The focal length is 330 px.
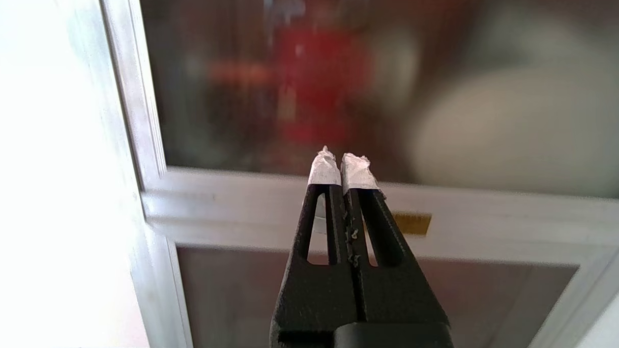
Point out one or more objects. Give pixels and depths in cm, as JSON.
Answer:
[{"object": "shut door", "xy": [442, 94], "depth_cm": 34.9}]

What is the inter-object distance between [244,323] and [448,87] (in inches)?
17.18

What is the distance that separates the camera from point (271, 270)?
1.461 ft

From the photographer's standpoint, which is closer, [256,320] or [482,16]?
[482,16]

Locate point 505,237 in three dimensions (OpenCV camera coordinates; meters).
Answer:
(0.250, 0.081, 0.411)

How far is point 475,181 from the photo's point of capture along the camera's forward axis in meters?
0.400

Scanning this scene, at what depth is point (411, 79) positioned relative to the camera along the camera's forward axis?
33.9 centimetres

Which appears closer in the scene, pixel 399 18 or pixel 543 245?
pixel 399 18

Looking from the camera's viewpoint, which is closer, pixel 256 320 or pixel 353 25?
pixel 353 25

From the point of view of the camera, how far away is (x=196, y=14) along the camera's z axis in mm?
301

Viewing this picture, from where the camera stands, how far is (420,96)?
34.8cm

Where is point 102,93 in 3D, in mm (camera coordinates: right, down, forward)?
(-207, -81, 328)

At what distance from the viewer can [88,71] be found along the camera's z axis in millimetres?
321

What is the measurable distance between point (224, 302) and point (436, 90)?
403mm

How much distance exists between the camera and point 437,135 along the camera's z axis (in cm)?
37.0

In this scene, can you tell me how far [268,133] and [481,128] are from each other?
24.3 centimetres

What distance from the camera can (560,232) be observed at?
0.405m

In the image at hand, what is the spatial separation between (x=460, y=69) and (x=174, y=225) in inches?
14.72
